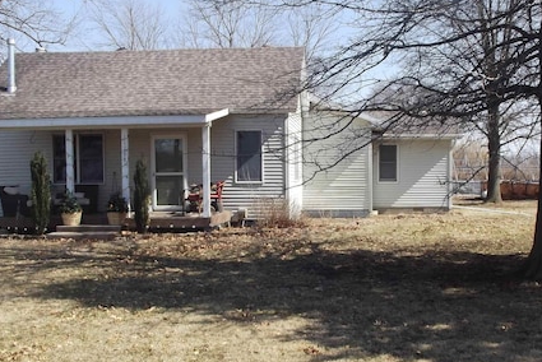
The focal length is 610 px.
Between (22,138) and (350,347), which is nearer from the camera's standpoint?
(350,347)

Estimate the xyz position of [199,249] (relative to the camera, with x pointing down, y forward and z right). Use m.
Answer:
(1.48, 13.41, -1.53)

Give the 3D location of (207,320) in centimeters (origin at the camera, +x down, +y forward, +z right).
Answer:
(169, 748, -77)

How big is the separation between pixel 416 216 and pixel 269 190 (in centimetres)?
561

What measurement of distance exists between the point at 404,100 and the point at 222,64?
11.2m

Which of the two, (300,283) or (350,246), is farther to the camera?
(350,246)

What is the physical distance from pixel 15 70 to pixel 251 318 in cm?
1577

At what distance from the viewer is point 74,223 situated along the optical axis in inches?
646

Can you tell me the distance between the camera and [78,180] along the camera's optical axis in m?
18.1

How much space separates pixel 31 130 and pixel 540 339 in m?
15.7

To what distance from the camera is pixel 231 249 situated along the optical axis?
43.6 ft

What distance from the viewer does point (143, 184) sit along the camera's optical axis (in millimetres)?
15500

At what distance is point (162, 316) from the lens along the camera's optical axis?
25.3 ft

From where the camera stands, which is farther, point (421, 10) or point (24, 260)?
point (24, 260)

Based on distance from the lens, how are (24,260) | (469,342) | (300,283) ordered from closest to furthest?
(469,342) < (300,283) < (24,260)

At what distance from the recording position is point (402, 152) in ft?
72.6

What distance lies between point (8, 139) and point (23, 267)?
8435mm

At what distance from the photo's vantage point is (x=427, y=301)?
806cm

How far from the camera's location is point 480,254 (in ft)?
38.0

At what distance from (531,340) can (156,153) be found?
525 inches

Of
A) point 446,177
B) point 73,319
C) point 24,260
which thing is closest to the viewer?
point 73,319

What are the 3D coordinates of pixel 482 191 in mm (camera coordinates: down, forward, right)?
(631, 35186, 12419)

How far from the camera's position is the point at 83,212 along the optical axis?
17.5 meters
